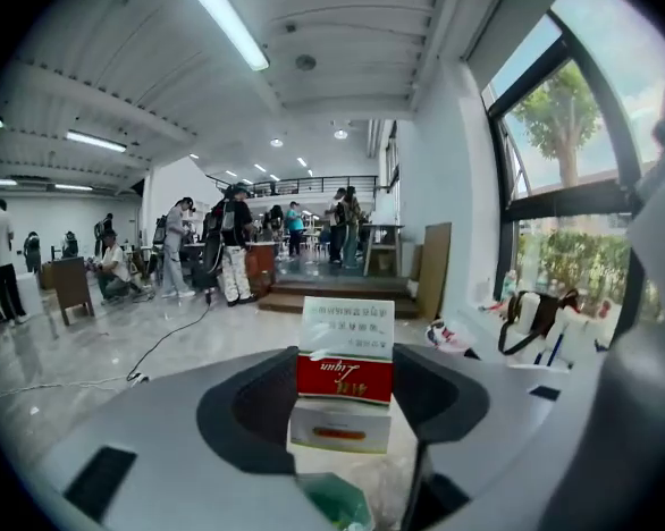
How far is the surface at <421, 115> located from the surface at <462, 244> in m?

1.79

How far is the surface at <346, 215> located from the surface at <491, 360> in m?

2.69

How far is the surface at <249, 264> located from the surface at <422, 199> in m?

2.37

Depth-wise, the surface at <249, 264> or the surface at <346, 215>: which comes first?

surface at <249, 264>

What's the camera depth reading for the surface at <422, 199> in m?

1.91

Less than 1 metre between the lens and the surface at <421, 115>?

No

